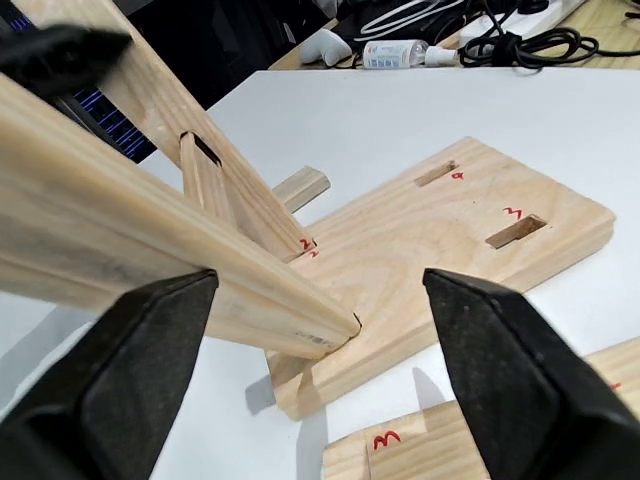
front-most of the point at (508, 203), the point at (399, 120) = the point at (508, 203)
foreground pick, the point at (388, 301) vs the point at (439, 319) = the point at (439, 319)
viewer distance to the point at (503, 41) = 358 millimeters
depth to the point at (511, 167) = 216 millimeters
the point at (115, 266) depth (from camera) = 82 millimeters
the point at (388, 301) ↔ the point at (115, 266) distance = 142 millimeters
